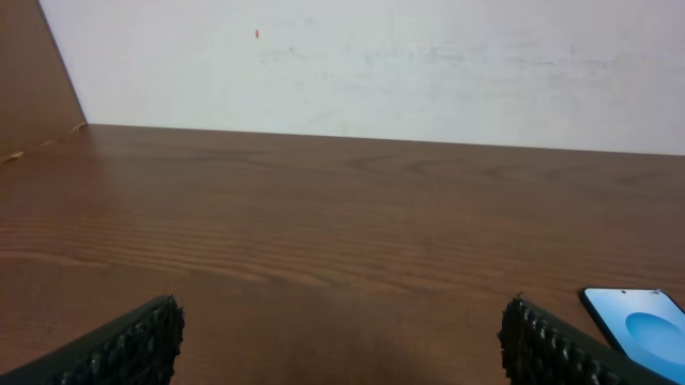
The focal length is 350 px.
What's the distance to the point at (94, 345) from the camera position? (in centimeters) Depth: 6.5 centimeters.
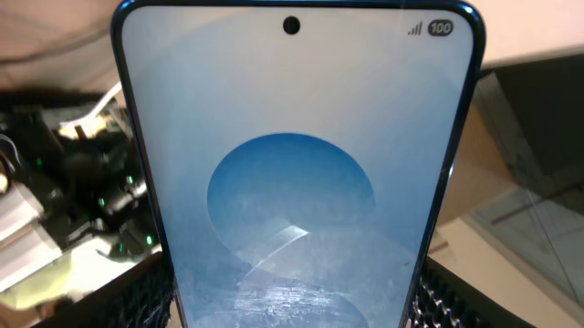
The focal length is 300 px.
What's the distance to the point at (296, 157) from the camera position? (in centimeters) Depth: 7.5 centimeters.
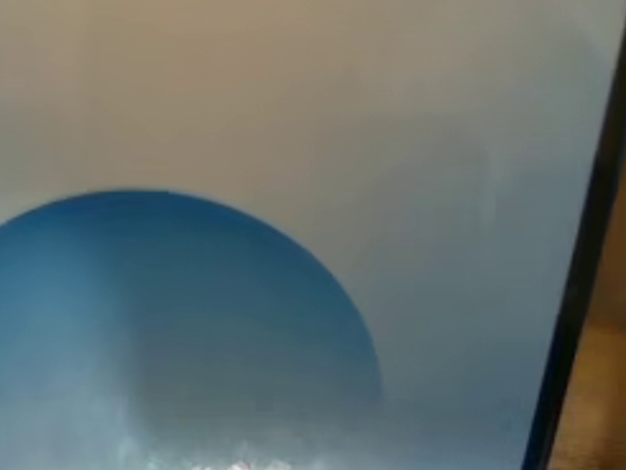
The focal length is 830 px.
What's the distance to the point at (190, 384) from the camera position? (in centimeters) Depth: 7.7 centimeters.
